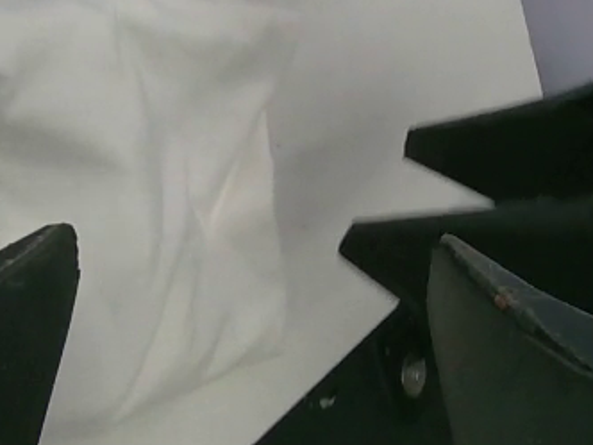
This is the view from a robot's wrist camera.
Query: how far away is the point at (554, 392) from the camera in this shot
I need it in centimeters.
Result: approx. 8.3 cm
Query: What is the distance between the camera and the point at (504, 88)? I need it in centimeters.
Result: approx. 63.8 cm
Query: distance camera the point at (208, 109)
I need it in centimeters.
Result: approx. 33.9 cm
